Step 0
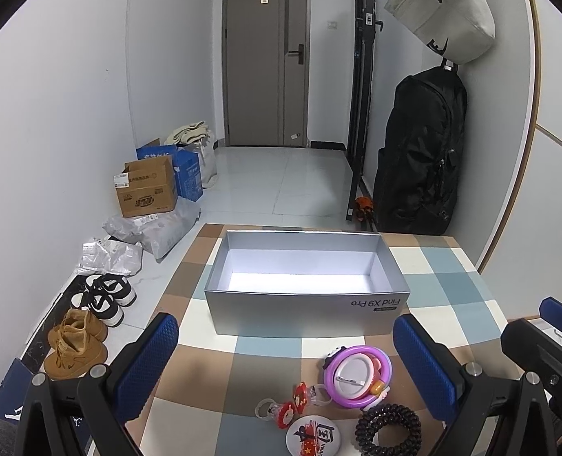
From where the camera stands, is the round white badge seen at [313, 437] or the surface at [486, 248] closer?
the round white badge seen at [313, 437]
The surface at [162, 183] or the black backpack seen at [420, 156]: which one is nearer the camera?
the black backpack seen at [420, 156]
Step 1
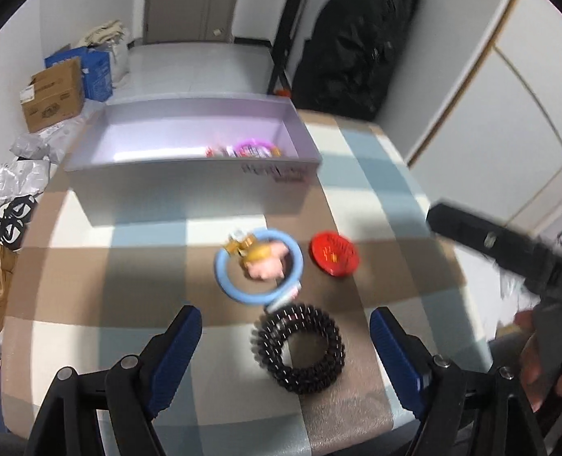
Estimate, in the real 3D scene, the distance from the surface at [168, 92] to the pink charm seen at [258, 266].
133.7 centimeters
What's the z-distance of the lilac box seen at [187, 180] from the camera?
15.7 centimeters
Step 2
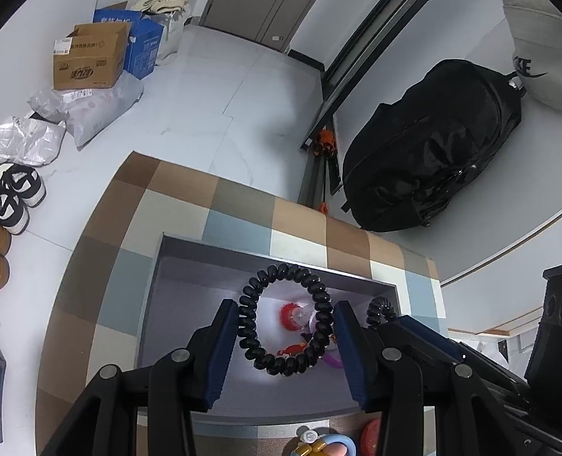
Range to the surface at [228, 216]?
23.0 centimeters
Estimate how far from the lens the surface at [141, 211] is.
19.1 centimeters
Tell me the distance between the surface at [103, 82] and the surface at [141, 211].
82.3 centimeters
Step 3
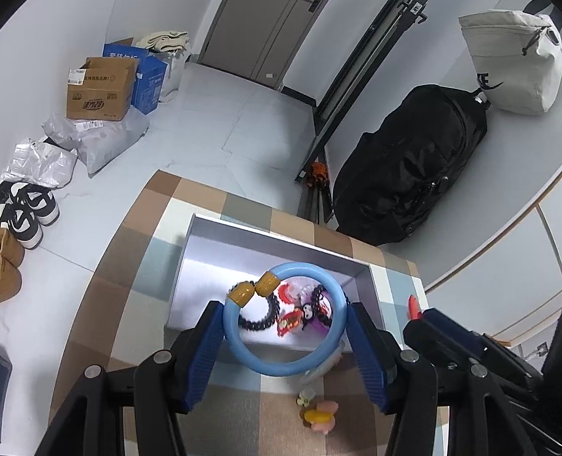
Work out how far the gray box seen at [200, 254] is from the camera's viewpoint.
22.6 centimeters
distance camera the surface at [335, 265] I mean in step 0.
29.7 centimeters
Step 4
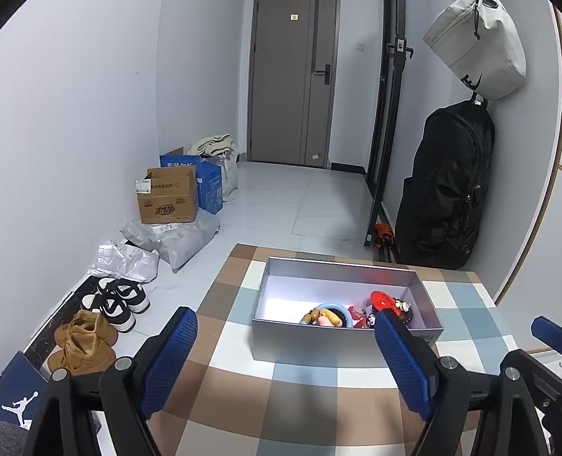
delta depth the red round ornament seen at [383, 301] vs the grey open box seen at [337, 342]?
5.9 centimeters
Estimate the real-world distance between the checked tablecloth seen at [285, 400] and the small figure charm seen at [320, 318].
9.6 centimeters
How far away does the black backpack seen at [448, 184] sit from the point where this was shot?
44.9 centimeters
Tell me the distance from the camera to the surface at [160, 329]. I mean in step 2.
15.0 centimeters
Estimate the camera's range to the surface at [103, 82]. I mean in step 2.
60.3 centimeters
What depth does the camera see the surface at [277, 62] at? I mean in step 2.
167.3 centimeters
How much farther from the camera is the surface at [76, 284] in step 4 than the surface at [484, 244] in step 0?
32.2 centimeters
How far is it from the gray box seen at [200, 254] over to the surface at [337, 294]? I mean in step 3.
15.1 centimeters
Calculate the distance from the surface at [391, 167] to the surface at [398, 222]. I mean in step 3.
11.9 centimeters
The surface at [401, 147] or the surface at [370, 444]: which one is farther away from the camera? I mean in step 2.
the surface at [401, 147]
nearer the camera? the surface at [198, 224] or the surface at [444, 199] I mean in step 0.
the surface at [444, 199]
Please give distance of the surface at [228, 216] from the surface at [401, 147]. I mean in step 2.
36.4 centimeters
